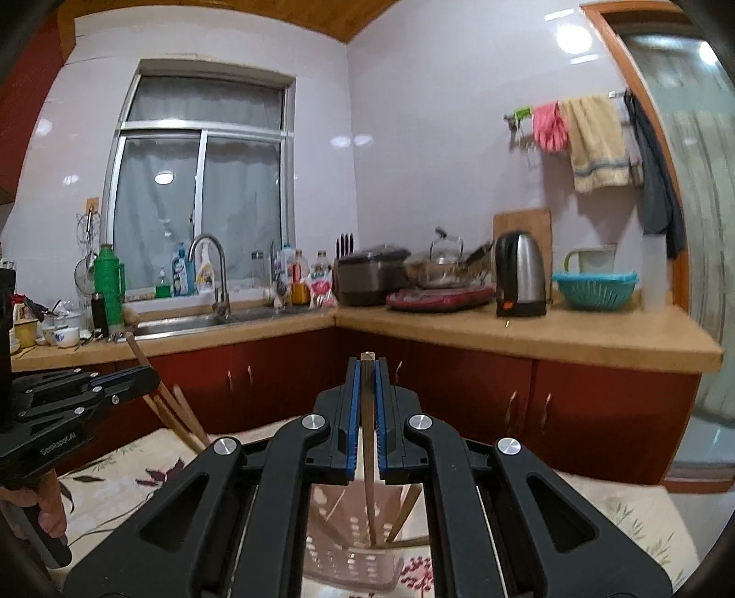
Query: Determine whether the point at <388, 160> is located at a distance greater than 300 centimeters from the camera.
Result: no
Query: How far does the point at <233, 199> lie from the point of view of this shot?
Result: about 149.5 centimeters
Query: What is the direct line distance between the point at <241, 169> and the point at <388, 160>?
Result: about 91.3 centimeters
